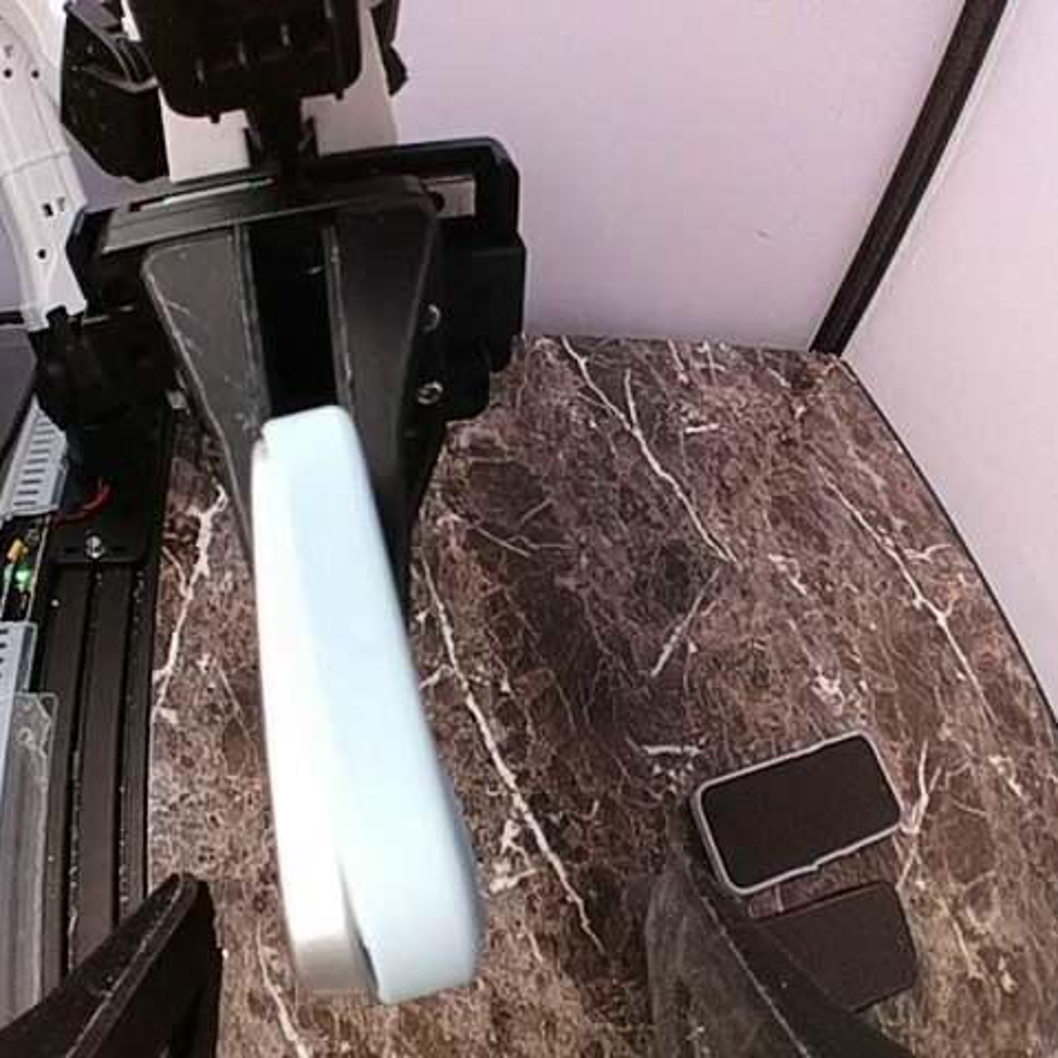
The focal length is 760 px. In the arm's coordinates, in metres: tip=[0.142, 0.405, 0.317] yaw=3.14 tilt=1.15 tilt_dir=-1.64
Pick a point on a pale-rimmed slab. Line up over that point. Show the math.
Pale-rimmed slab: at (801, 810)
Where the gripper would land: (436, 914)
Error right in the picture ≈ 0.273 m
Error up in the picture ≈ 0.112 m
Picture right, in the arm's axes = (cos(yaw), sin(yaw)) = (cos(3.14), sin(3.14)) = (-1.000, 0.002)
Picture up, in the arm's axes = (-sin(yaw), cos(yaw)) = (-0.002, -1.000)
Move = error right · picture right + error up · picture up = 0.273 · (-1.000, 0.002) + 0.112 · (-0.002, -1.000) = (-0.273, -0.111) m
Goal = tip + move = (0.142, 0.405) + (-0.273, -0.111) = (-0.131, 0.294) m
Distance to move = √((-0.273)² + (-0.111)²) = 0.295 m
Lined up already (within 0.02 m)? 0.295 ≥ 0.02, so no
